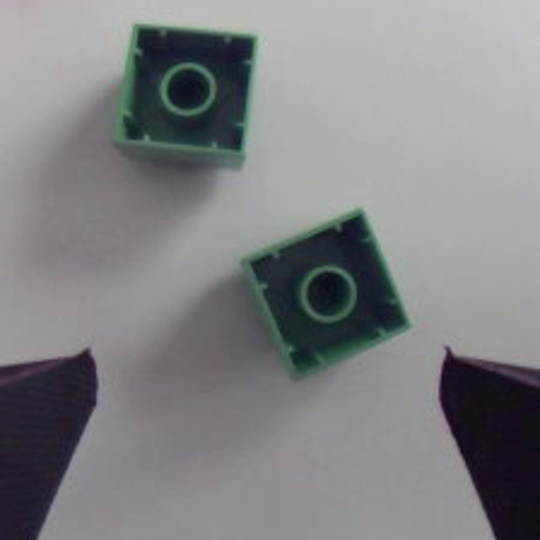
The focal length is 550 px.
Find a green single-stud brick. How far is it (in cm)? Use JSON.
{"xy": [319, 278], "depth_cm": 13.2}
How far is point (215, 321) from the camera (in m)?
0.145
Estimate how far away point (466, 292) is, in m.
0.152
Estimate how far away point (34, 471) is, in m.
0.084
